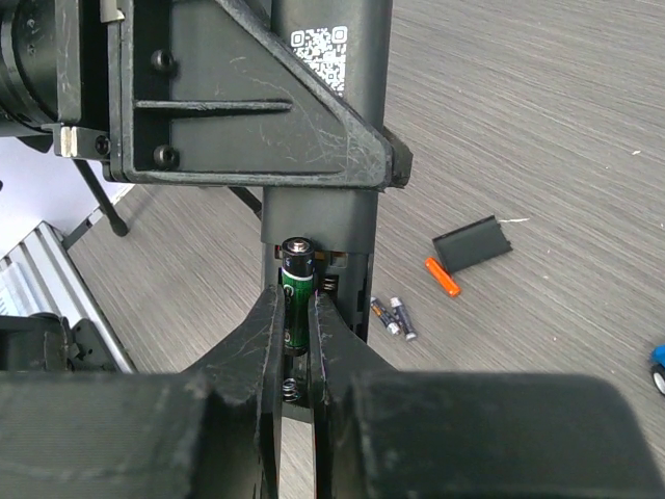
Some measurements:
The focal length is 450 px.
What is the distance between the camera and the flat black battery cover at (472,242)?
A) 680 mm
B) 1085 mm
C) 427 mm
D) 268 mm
C)
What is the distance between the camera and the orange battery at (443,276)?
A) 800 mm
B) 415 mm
B)
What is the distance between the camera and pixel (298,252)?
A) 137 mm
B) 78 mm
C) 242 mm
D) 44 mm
A)
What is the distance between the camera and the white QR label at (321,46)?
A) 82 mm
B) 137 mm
B)
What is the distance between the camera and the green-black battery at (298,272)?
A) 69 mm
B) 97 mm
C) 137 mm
C)
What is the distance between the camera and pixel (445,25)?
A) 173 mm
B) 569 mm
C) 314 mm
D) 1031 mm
B)
